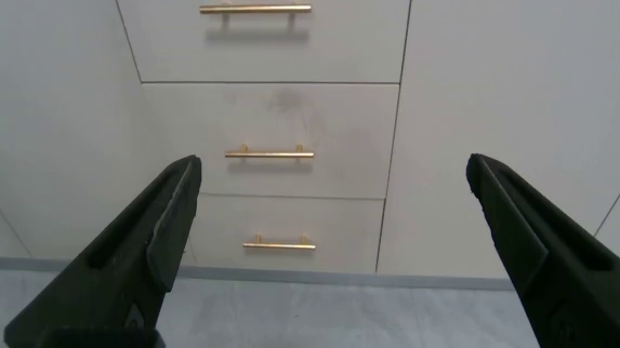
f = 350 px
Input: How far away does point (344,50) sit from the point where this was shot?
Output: That's 20.2 inches.
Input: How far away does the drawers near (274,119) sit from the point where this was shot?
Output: That's 23.1 inches.
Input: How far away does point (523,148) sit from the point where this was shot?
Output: That's 23.2 inches.
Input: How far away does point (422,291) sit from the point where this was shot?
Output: That's 32.6 inches.
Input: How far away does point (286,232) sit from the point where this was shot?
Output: That's 29.7 inches.
